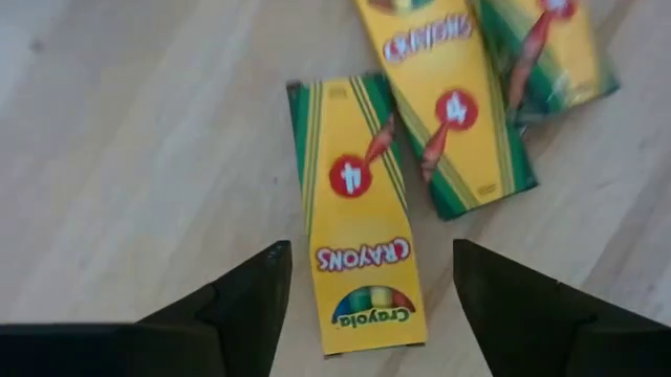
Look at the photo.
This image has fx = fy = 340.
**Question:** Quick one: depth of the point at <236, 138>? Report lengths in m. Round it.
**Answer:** 0.14 m

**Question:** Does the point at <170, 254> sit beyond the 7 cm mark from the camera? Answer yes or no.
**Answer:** yes

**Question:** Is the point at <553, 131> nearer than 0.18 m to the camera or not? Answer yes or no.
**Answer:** yes

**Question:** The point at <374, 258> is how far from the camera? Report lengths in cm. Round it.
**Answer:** 12 cm

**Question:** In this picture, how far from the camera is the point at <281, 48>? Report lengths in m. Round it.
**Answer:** 0.14 m

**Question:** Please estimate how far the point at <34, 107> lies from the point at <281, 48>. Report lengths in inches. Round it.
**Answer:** 4 in

